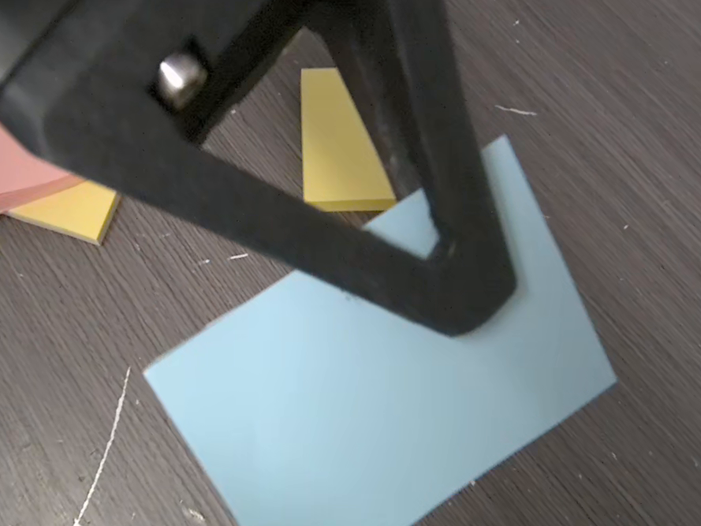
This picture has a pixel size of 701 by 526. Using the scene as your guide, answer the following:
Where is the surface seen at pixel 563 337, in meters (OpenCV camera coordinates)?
(0.041, 0.014, 0.106)

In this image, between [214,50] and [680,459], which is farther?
[680,459]

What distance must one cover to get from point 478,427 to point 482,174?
4.4 cm

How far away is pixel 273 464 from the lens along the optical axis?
0.294ft

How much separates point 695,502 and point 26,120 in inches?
11.60

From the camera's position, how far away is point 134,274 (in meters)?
0.261

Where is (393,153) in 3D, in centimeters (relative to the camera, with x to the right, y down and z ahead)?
(0.7, -1.9, 10.3)

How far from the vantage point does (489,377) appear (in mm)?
102

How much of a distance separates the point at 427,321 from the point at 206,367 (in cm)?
3.9

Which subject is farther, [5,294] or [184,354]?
[5,294]

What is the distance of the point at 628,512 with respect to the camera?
24.3 cm

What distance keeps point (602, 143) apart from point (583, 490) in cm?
17.3

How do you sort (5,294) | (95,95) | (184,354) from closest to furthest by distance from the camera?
(95,95)
(184,354)
(5,294)

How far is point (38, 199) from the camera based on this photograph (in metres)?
0.263

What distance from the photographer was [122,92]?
0.068 m

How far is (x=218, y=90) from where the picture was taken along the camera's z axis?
0.269ft

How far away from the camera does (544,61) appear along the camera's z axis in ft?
1.066

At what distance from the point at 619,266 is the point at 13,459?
0.310 metres

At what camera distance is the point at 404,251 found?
0.091 m

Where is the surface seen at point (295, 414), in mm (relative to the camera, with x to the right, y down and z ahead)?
(-10, 25, 91)

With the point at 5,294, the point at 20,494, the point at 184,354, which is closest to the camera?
the point at 184,354

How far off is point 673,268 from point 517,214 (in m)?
0.227

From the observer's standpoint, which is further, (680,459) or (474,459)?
(680,459)
